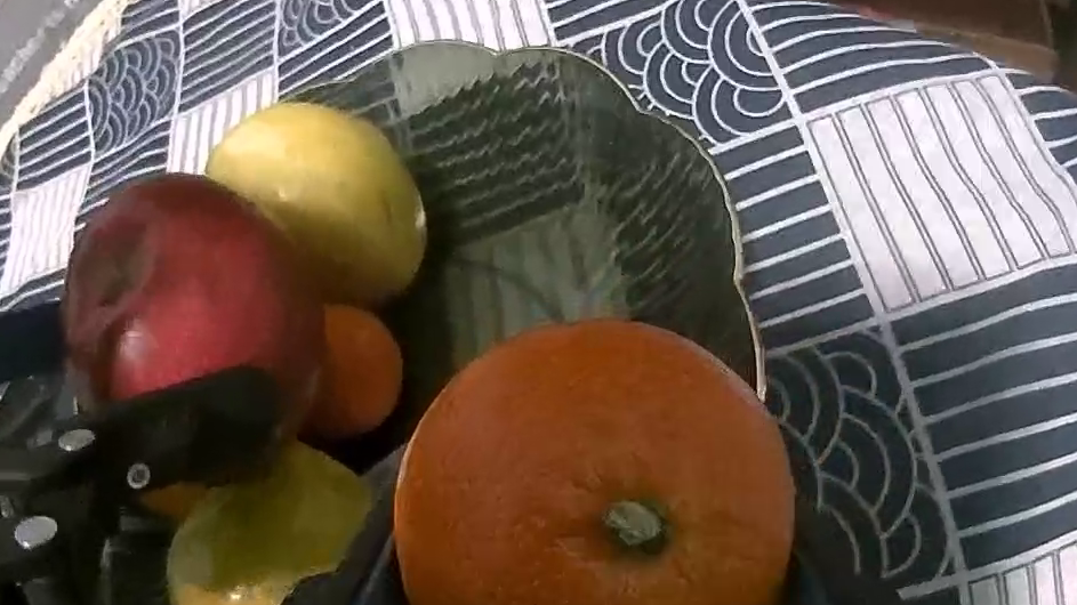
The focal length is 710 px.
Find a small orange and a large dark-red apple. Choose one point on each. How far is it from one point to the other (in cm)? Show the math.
Small orange: at (364, 374), depth ~ 20.8 cm
Large dark-red apple: at (179, 287), depth ~ 13.4 cm
Gap across the image ~ 3.0 cm
Depth gap = 20.8 - 13.4 = 7.4 cm
Straight-line distance = sqrt(gap across the image**2 + depth gap**2) = sqrt(3.0**2 + 7.4**2) = 8.0 cm
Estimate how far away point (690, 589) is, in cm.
8.9
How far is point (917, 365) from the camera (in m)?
0.174
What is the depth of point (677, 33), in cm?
24.4
